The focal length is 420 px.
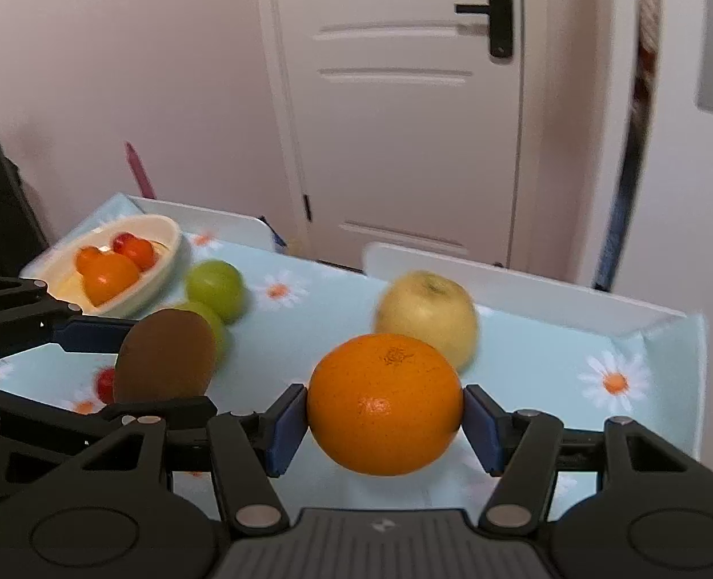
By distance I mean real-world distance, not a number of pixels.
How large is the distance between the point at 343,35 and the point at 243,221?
973mm

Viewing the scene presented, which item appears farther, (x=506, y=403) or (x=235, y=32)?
(x=235, y=32)

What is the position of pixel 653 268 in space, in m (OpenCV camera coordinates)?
(0.258, -0.019, 0.307)

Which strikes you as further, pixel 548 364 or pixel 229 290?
pixel 229 290

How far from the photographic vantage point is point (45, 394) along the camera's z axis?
11.98 inches

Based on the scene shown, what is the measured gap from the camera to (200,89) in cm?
109.1

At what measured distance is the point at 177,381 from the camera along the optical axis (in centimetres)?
16.7

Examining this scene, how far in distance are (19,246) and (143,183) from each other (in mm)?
291

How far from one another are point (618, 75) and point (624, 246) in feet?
0.494

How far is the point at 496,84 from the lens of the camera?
99.0cm

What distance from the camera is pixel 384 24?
103.5cm

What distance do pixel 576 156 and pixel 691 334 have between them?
944mm

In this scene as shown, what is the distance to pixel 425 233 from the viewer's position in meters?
1.414

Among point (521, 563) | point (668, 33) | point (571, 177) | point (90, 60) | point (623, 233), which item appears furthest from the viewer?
point (571, 177)

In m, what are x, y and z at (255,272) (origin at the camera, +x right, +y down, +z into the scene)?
(-0.099, -0.016, 0.407)

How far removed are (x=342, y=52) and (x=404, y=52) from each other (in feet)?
0.670

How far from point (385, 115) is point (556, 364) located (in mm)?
1102

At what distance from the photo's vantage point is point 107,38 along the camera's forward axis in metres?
0.772

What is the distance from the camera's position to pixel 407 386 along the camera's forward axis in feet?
0.394

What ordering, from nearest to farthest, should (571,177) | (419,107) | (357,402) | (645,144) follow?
1. (357,402)
2. (645,144)
3. (571,177)
4. (419,107)

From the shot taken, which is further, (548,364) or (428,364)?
(548,364)

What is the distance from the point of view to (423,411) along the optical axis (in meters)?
0.118

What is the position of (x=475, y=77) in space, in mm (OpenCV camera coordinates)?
(311, -566, 1007)
